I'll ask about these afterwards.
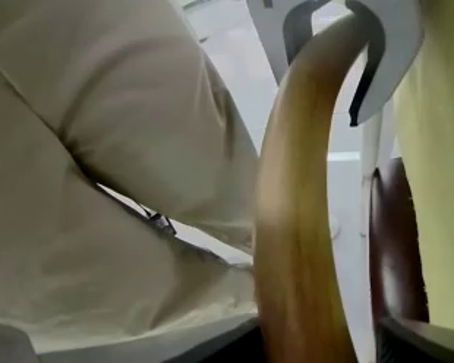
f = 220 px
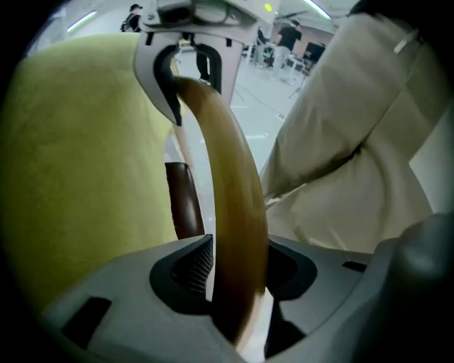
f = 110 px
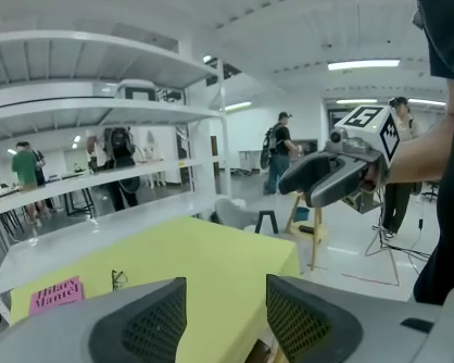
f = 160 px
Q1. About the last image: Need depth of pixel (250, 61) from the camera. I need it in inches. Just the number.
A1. 109.9

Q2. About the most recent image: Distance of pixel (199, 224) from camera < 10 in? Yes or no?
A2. No

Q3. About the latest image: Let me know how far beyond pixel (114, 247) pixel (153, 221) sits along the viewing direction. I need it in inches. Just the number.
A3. 24.2

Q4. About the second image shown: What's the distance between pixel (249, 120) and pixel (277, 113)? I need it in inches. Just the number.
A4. 21.4

